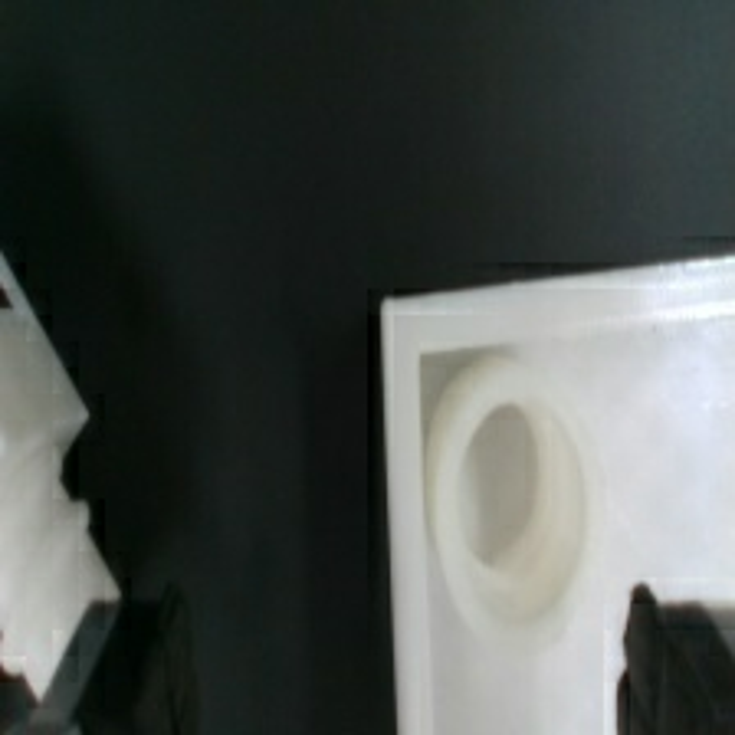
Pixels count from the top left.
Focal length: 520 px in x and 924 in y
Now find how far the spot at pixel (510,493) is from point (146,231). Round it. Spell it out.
ten centimetres
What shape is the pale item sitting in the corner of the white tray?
It is a round ring with an open hole in the middle.
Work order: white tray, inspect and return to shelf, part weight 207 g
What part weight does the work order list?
207 g
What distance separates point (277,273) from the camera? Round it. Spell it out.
thirteen centimetres
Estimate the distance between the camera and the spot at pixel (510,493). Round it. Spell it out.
thirteen centimetres
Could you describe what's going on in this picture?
A close-up view looks down at a dark surface with part of a white, raised-edge tray on the right and a cream-coloured ring inside its corner. On the left is a whitish, irregularly edged object that is only partly in view. Dark gripper fingers show at the bottom corners.
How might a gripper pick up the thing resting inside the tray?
Pinch its wall gently, avoiding the tray sides.
